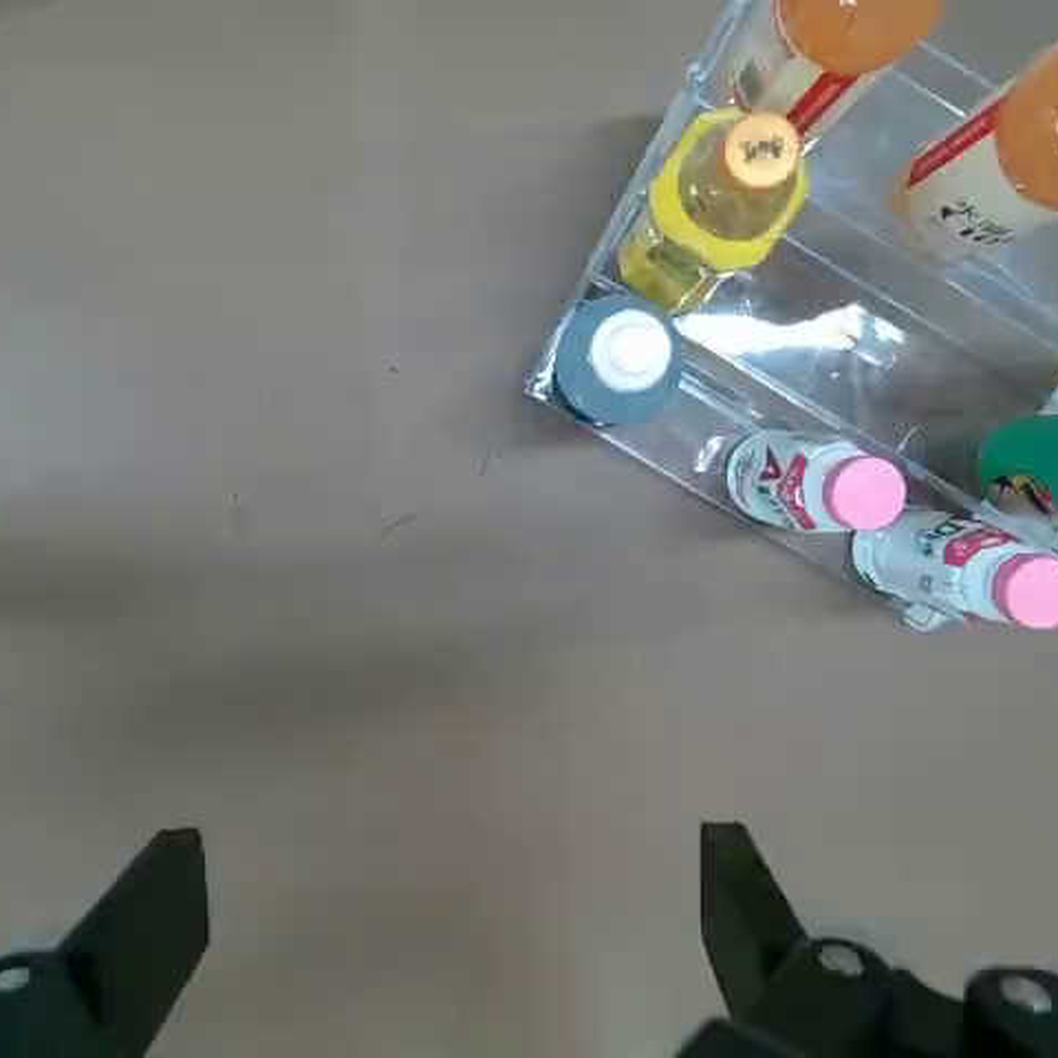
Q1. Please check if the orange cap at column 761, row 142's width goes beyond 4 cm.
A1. no

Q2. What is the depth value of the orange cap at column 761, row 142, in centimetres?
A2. The depth is 32.2 cm.

